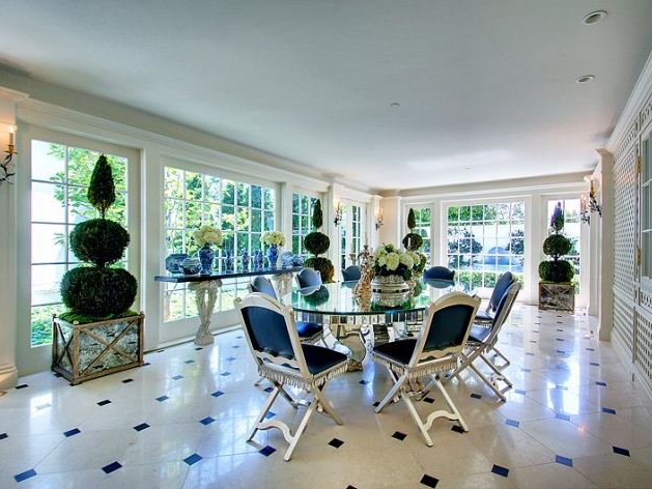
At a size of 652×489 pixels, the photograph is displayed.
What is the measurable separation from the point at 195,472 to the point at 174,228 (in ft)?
10.1

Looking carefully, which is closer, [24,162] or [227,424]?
[227,424]

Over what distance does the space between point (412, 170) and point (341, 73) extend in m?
3.92

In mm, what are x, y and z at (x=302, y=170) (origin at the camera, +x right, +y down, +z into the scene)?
(-419, -1314, 6244)

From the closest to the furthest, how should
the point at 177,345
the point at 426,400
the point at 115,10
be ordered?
1. the point at 115,10
2. the point at 426,400
3. the point at 177,345

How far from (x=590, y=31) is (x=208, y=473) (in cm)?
348

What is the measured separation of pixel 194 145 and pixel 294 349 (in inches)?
129

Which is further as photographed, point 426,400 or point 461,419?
point 426,400

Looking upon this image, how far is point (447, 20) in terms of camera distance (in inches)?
83.0

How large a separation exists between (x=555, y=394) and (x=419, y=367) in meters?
1.46

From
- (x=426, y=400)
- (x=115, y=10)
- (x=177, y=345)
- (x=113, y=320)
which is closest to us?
(x=115, y=10)

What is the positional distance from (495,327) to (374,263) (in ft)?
4.21

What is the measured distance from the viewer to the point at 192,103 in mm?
3526

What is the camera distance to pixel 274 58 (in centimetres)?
261

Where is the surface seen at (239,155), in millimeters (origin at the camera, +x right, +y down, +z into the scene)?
(-1225, -1266, 5045)

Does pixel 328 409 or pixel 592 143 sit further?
pixel 592 143

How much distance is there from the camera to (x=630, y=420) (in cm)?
244

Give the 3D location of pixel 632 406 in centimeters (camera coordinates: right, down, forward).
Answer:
(232, 123, 263)

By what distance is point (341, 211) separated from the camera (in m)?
7.32

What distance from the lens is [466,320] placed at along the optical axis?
2.38 meters

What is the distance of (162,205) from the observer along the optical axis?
4.16 meters

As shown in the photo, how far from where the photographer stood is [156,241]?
13.3ft

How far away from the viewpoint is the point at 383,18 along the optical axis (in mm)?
2110
